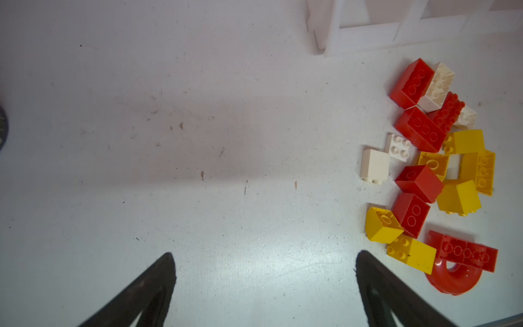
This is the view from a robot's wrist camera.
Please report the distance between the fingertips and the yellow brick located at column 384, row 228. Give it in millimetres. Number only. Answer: 210
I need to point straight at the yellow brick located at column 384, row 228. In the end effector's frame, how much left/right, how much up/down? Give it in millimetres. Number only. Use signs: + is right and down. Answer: 156, 89
